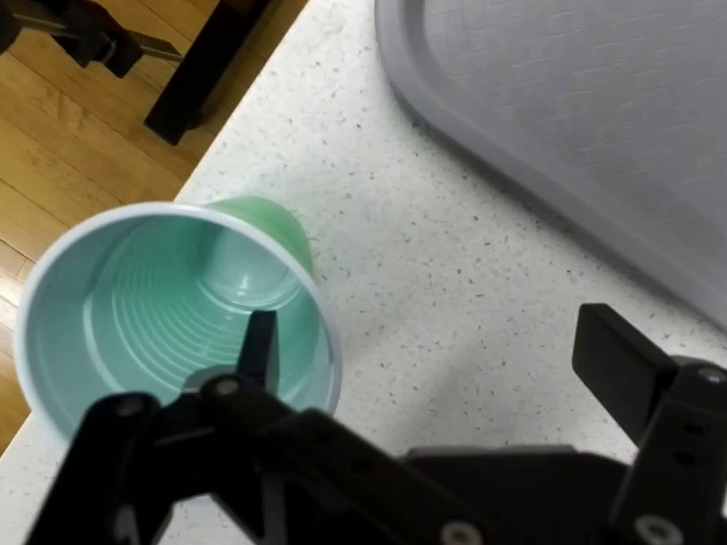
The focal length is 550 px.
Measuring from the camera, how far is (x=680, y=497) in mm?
78

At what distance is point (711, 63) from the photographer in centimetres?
24.1

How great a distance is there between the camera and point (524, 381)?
28.7cm

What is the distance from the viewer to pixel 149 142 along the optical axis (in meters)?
1.082

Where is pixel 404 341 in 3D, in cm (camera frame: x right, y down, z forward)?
(2.0, 3.5, 28.0)

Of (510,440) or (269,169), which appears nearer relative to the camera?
(269,169)

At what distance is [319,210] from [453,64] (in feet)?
0.284

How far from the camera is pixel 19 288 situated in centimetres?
117.9

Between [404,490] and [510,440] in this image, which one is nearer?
[404,490]

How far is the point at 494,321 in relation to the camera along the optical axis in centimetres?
27.7

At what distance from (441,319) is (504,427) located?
0.069m

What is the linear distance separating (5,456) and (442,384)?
0.807ft

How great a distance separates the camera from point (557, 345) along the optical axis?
281 millimetres

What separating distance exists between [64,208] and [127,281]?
1081 millimetres

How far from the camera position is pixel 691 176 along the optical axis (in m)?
0.255

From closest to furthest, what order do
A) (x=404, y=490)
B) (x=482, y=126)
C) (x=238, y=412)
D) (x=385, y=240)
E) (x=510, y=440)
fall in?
(x=404, y=490), (x=238, y=412), (x=482, y=126), (x=385, y=240), (x=510, y=440)

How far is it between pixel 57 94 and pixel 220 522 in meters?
1.036

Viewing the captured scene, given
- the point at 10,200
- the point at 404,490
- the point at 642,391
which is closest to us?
the point at 404,490

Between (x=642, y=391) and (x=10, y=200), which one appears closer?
(x=642, y=391)

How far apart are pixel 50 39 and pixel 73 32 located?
931mm

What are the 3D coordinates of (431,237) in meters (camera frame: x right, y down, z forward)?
(0.032, -0.017, 0.264)

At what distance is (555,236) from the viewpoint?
0.868 feet

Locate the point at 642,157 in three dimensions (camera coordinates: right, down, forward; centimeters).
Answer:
(12.2, -5.1, 25.2)
